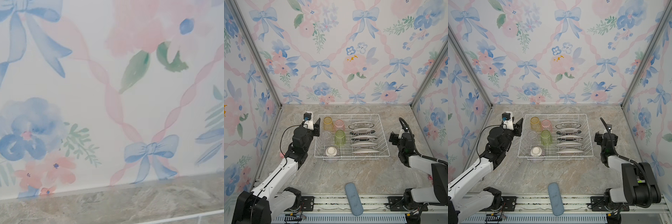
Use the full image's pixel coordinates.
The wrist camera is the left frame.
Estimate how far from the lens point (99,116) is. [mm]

532 millimeters

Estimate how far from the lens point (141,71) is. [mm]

536 millimeters

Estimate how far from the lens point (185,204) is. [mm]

550 millimeters

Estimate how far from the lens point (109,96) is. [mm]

527 millimeters

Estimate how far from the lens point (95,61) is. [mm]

492 millimeters

